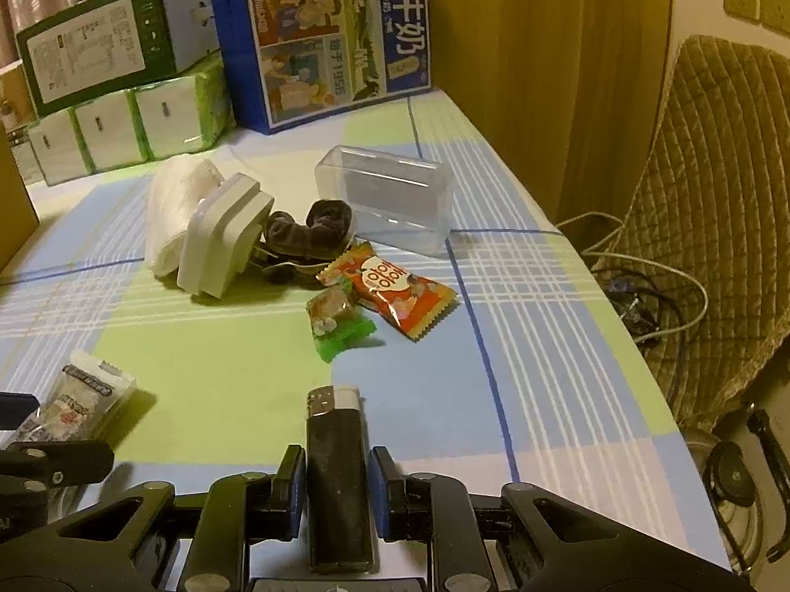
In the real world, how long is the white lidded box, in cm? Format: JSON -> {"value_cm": 8.0}
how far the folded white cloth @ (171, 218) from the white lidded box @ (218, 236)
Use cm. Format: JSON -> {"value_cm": 4.4}
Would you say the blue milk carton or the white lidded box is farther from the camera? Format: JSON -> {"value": "blue milk carton"}
